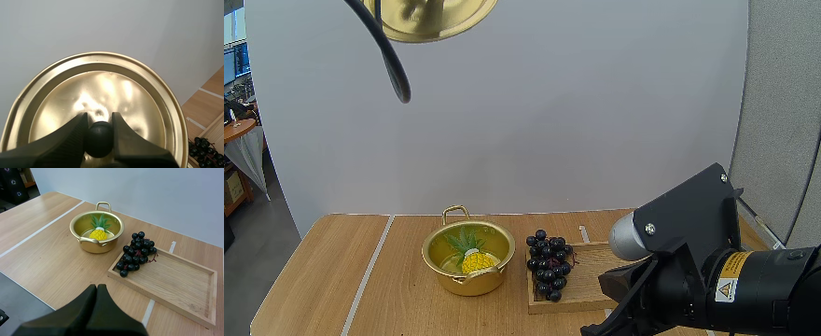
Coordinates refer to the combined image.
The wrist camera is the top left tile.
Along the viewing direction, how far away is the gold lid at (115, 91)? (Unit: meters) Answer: 0.145 meters
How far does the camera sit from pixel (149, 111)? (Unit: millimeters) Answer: 142 millimeters
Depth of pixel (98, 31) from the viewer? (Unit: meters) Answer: 0.350 meters
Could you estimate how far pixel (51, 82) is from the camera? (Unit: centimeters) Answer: 13.8 centimeters
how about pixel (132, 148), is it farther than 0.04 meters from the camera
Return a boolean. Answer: True
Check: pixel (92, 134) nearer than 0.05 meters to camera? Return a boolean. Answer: False
